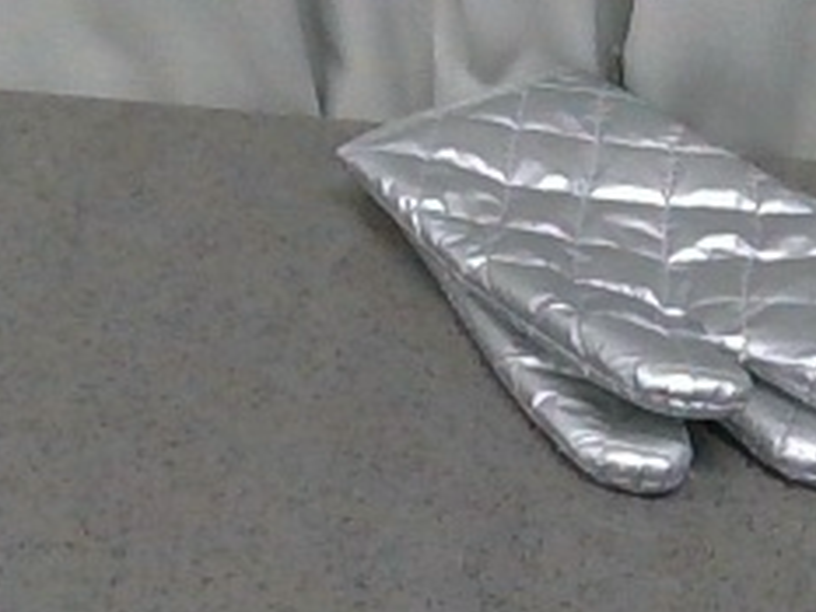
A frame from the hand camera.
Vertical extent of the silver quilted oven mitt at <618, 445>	2 cm
